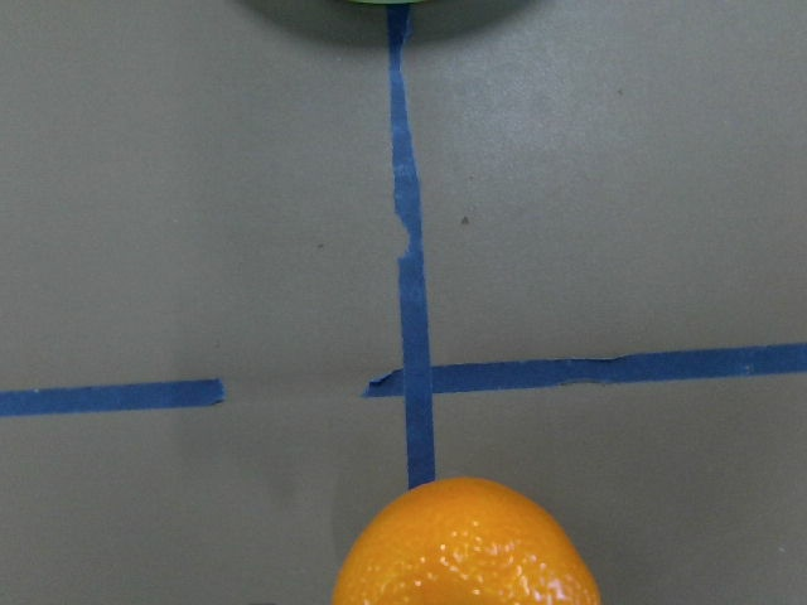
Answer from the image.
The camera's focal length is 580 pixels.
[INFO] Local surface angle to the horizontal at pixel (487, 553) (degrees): 23 degrees
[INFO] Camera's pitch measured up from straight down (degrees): 9 degrees
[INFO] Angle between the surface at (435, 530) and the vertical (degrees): 45 degrees
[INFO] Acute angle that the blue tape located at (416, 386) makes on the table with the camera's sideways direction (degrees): 87 degrees
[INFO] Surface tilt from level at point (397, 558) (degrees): 34 degrees
